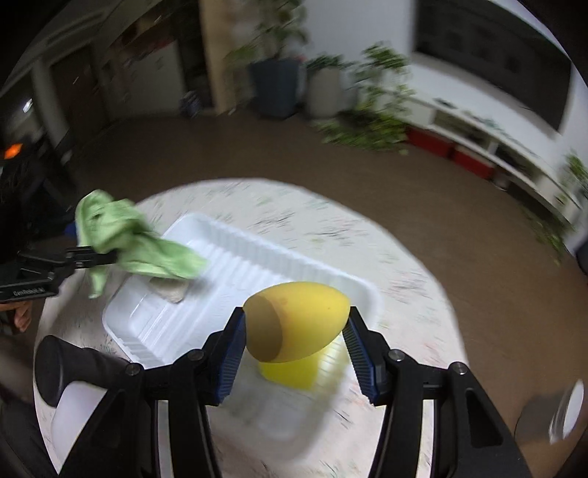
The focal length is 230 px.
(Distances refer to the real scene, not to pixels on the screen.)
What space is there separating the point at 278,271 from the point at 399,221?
874mm

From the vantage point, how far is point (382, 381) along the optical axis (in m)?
0.07

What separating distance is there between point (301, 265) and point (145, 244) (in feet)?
0.51

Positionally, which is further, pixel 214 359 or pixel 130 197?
pixel 130 197

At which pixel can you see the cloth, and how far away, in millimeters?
(125, 239), 150 millimeters

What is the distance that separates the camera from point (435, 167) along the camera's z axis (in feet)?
4.00

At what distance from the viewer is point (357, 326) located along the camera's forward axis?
0.10 metres

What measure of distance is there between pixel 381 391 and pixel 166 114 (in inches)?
130.07

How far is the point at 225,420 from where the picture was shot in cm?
16.3

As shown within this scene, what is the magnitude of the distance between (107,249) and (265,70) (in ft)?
5.73

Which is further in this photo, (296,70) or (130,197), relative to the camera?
(296,70)

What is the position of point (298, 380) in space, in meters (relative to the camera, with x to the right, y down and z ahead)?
(0.003, 0.103, 0.167)

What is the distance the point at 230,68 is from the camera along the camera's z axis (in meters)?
1.54

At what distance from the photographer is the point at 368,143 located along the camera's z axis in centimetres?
130.1

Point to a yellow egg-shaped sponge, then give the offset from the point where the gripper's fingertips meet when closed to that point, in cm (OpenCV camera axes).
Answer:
(298, 324), offset (0.0, -0.9, -4.0)

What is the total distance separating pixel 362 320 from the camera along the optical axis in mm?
100

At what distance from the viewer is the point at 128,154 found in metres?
1.60

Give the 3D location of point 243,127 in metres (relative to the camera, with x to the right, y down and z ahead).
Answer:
(-0.413, -1.047, 1.593)

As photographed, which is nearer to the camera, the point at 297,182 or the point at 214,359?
the point at 214,359
